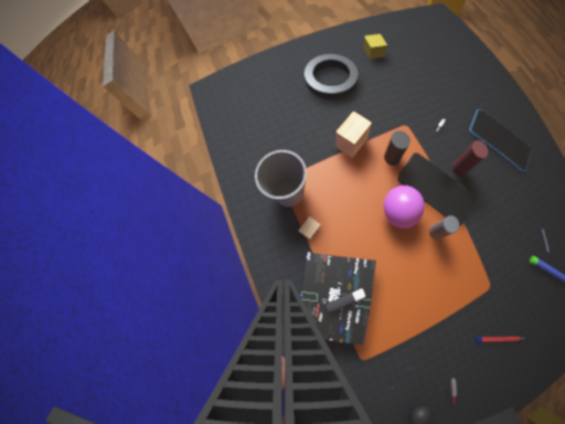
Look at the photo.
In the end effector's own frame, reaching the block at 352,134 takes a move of eleven centimetres right, five centimetres up and thirty-four centimetres forward.
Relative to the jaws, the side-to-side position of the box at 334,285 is eight centimetres right.
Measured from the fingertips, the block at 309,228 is thirty-three centimetres away.
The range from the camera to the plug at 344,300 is thirty-seven centimetres.
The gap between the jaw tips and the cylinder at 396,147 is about thirty-six centimetres.
